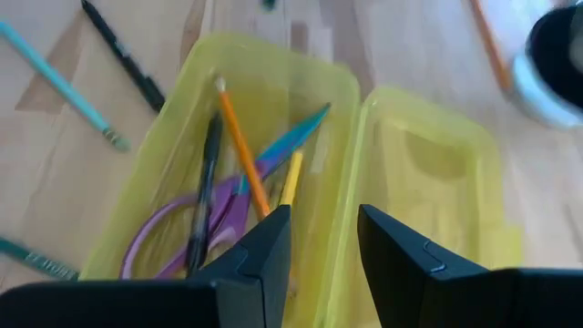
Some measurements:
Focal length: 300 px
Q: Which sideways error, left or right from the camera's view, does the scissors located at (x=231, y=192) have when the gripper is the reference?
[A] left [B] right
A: A
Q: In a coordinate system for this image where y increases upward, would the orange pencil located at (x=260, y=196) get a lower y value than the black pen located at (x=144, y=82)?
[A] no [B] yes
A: B
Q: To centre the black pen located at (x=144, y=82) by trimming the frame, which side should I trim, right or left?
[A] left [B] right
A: B
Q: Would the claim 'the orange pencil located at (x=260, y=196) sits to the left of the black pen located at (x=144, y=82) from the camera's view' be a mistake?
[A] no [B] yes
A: B
